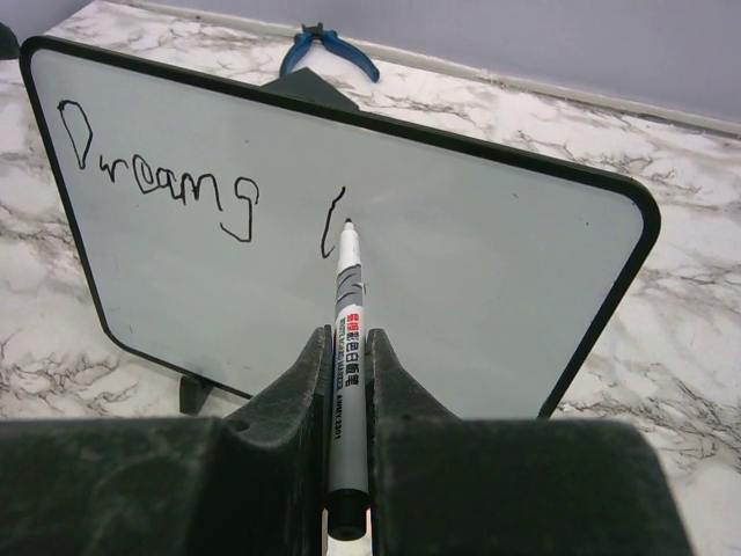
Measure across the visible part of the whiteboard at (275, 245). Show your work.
Actual size ≈ 29.4 cm
Opposite edges: (62, 194), (603, 325)
Size in the image = √((603 - 62)² + (325 - 194)²) = 557 px
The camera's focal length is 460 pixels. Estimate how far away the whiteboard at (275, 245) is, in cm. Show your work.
Depth = focal length · actual size / size in the image = 460 · 29.4 / 557 = 24.3 cm
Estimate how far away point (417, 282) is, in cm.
22.3
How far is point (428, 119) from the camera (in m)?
0.525
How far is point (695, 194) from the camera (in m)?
0.470
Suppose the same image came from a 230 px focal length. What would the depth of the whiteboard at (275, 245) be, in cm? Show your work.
Depth = focal length · actual size / size in the image = 230 · 29.4 / 557 = 12.1 cm
